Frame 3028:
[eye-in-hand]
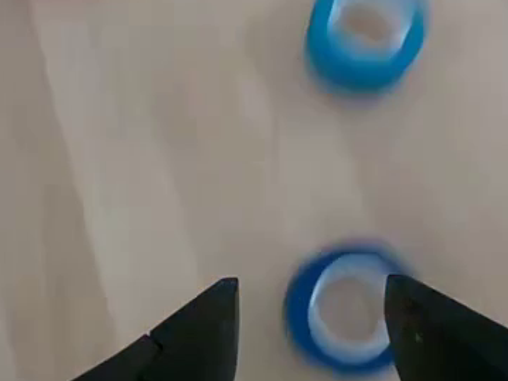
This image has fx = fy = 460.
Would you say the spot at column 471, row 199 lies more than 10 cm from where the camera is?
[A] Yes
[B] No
[A] Yes
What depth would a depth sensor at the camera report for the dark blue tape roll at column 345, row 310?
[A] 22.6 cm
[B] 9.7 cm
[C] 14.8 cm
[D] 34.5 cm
[A] 22.6 cm
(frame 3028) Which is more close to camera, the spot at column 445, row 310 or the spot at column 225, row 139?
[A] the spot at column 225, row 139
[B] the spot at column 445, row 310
[B] the spot at column 445, row 310
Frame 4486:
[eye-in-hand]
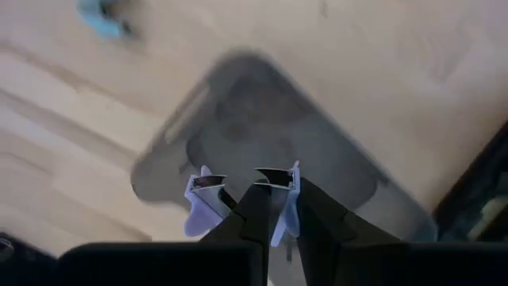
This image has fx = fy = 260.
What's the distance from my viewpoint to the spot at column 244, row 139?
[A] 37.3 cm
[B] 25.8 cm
[B] 25.8 cm
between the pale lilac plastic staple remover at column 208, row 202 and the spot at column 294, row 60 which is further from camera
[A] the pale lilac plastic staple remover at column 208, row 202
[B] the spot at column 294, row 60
[B] the spot at column 294, row 60
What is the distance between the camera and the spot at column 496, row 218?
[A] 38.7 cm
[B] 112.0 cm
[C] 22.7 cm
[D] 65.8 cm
[C] 22.7 cm
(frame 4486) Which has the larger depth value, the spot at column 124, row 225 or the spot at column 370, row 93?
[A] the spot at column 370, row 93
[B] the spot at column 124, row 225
[B] the spot at column 124, row 225
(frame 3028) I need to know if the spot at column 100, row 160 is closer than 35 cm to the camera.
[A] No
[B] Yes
[B] Yes
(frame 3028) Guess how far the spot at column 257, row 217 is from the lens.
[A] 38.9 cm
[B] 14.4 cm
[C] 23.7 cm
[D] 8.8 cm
[C] 23.7 cm
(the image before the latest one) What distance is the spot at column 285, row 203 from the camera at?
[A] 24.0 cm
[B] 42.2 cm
[A] 24.0 cm
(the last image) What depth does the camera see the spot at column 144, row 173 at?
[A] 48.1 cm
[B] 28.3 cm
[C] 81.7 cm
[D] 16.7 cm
[B] 28.3 cm
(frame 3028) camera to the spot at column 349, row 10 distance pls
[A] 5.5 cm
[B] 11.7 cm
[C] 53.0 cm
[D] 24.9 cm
[D] 24.9 cm
